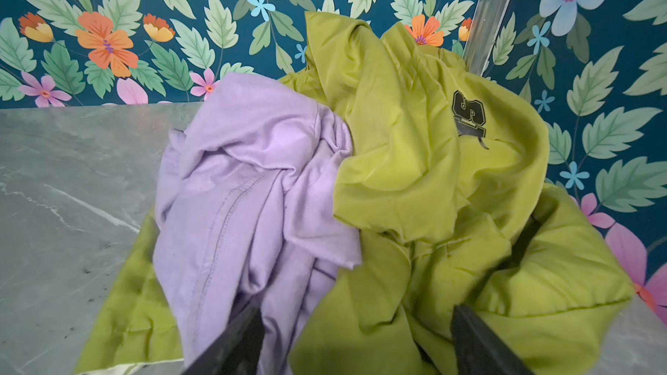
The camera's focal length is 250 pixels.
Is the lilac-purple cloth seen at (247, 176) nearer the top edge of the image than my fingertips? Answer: yes
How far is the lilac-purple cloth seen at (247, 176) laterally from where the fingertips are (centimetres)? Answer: left 7.7 centimetres
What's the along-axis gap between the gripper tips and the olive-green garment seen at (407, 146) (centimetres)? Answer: approx. 6.5 centimetres
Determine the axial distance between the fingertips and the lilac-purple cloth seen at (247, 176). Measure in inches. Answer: approx. 3.8 inches
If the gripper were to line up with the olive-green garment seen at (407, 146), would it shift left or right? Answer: right
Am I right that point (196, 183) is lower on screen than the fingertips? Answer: no
